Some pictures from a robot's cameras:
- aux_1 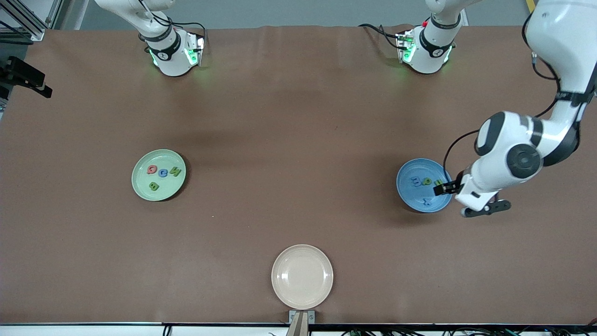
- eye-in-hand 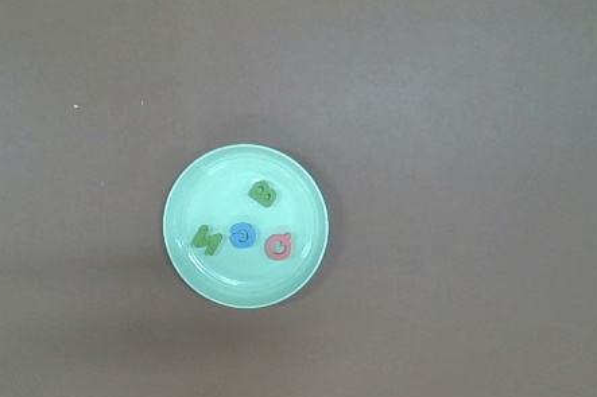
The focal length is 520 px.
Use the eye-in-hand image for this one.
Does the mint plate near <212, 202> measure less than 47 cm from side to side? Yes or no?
yes
